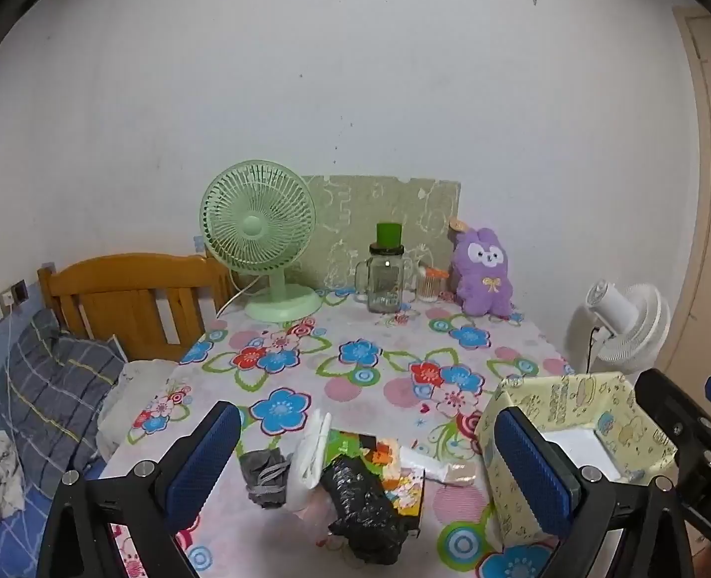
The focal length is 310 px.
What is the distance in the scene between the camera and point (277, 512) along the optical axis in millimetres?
235

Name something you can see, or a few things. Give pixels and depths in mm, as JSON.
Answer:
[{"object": "white tissue pack", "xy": [443, 469], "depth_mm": 267}, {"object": "flowered table", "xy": [363, 382], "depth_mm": 433}, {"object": "crumpled black plastic bag", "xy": [365, 509], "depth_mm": 191}, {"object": "grey rolled cloth", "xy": [264, 477], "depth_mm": 237}, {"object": "green desk fan", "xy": [263, 243], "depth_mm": 512}, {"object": "wooden headboard", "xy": [134, 297], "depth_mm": 759}]

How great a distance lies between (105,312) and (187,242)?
0.439 meters

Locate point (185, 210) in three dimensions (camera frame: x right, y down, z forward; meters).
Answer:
(-0.448, -0.216, 0.703)

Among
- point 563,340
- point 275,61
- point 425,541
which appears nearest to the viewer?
point 425,541

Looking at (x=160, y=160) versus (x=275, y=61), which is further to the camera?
(x=160, y=160)

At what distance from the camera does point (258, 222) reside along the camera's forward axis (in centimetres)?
48.9

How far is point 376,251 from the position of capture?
0.607 metres

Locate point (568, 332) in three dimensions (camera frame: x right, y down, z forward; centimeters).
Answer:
(69.2, 12.7, 81.3)

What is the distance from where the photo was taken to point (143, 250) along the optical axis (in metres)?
0.736

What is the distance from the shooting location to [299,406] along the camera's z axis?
15.14 inches

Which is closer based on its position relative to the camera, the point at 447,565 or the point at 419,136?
the point at 447,565

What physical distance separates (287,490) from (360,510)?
0.078m

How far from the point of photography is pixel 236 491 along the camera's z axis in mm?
254

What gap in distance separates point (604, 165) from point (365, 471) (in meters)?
0.970

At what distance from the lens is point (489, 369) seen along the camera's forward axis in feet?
1.487

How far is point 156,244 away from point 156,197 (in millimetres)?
133

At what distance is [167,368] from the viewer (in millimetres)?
564
